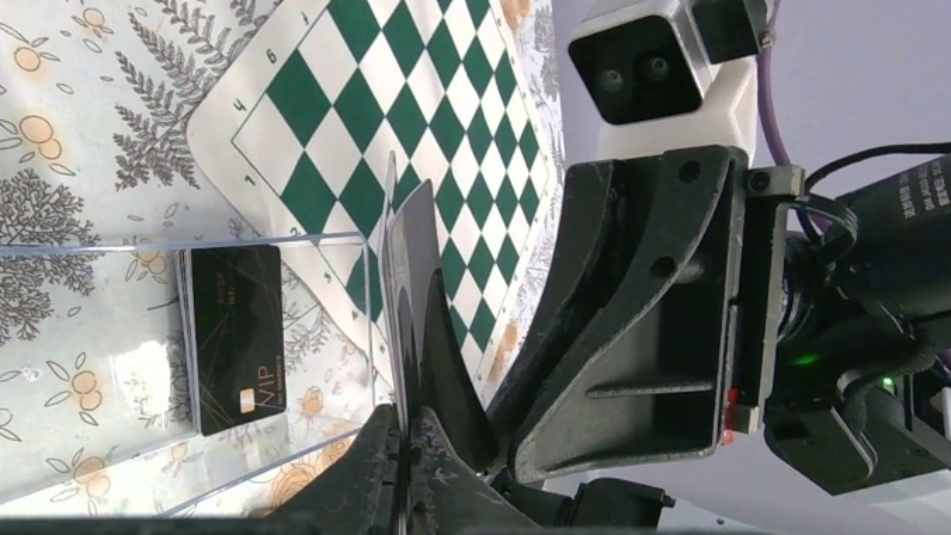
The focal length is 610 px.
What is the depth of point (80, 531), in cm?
3.4
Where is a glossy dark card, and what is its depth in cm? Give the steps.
Location: (232, 273)
Edges: (232, 247), (240, 423)
Size in the image = √((240 - 232)² + (423 - 247)²) = 176 px
True size ≈ 8.4 cm
Depth = focal length × true size / size in the image = 610 × 8.4 / 176 = 29.1 cm
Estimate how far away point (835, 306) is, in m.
0.259
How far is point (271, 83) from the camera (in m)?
0.308
